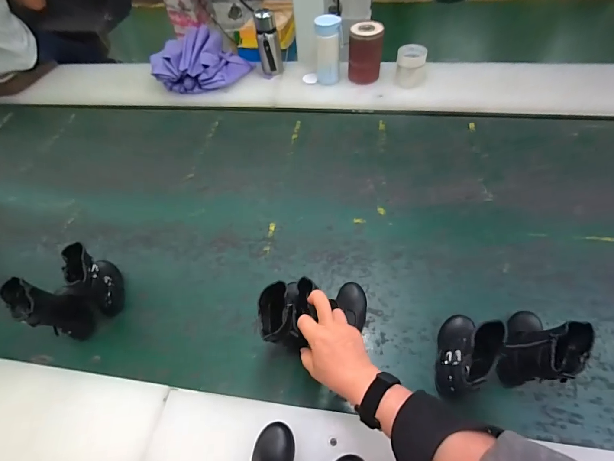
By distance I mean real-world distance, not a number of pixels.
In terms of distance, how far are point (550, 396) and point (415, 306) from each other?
254mm

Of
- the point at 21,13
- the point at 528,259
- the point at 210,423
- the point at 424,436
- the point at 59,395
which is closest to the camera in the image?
the point at 424,436

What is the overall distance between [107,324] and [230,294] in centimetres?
25.8

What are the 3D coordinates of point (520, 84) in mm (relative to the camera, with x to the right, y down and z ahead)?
(648, -443, 1017)

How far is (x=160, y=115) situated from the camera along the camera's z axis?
117.9 centimetres

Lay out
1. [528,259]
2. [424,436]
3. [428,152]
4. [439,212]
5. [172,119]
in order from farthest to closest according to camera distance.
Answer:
[172,119] > [428,152] > [439,212] > [528,259] > [424,436]

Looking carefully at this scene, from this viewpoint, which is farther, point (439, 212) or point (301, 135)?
point (301, 135)

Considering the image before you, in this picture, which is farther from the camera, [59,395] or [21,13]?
[21,13]

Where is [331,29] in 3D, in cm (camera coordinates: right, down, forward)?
(7.4, -60.0, 99.9)

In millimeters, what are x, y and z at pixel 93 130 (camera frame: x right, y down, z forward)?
(-710, -332, 1114)

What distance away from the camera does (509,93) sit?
103.2 centimetres

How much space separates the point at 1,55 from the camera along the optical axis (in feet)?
3.877

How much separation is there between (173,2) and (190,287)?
1105mm

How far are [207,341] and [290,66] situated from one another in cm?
98.0

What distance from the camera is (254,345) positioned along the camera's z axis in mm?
647

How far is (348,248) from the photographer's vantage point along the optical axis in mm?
763

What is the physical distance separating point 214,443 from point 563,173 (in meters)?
0.951

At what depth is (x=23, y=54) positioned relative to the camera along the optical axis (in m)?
1.180

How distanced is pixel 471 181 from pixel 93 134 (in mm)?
1169

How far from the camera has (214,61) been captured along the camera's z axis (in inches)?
43.17

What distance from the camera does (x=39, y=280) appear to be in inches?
31.32

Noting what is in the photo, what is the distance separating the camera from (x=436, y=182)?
864 millimetres
